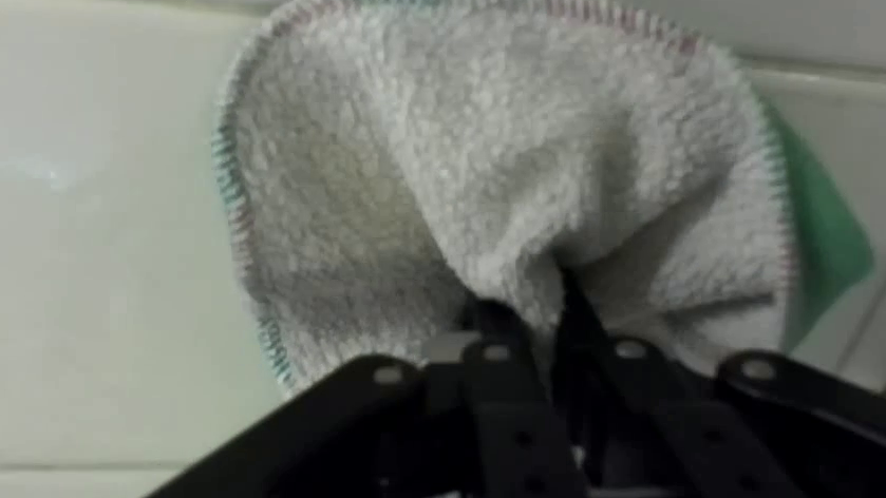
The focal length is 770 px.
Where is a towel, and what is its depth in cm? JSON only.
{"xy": [486, 134], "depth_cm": 14.9}
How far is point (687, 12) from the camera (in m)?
0.146
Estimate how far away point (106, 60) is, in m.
0.135
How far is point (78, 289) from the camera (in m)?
0.156
